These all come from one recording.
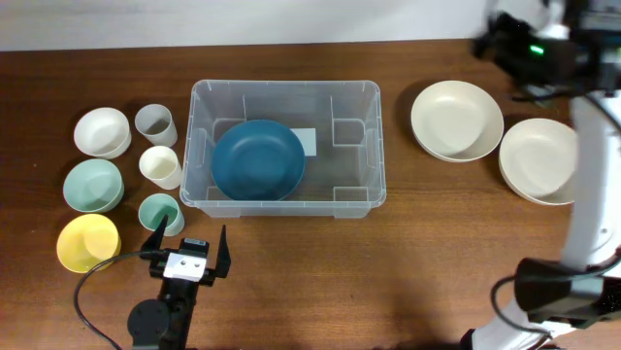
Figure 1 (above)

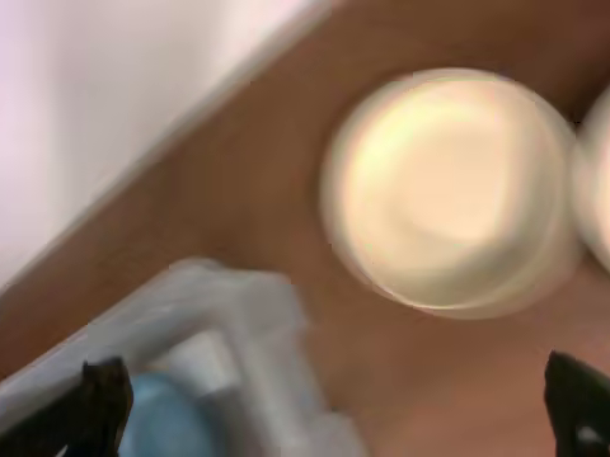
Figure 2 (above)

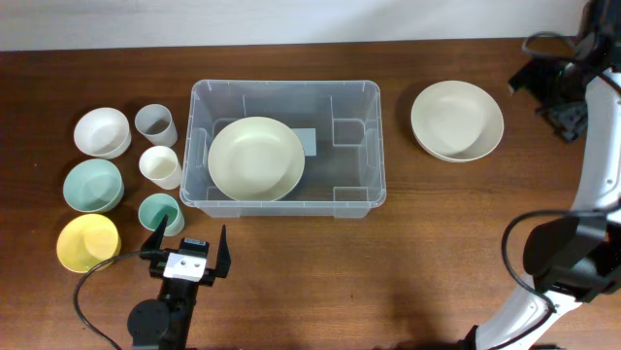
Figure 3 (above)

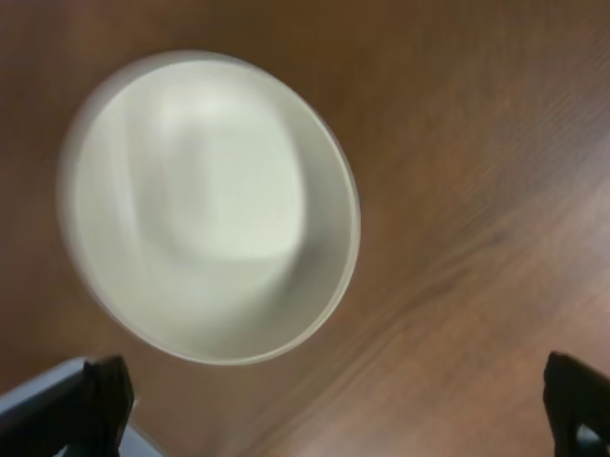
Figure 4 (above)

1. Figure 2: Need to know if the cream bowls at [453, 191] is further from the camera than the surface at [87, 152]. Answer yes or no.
no
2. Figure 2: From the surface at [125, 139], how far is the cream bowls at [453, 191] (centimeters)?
39.3
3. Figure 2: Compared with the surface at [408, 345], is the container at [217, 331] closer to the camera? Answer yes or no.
no
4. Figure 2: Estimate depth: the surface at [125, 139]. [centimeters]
51.9
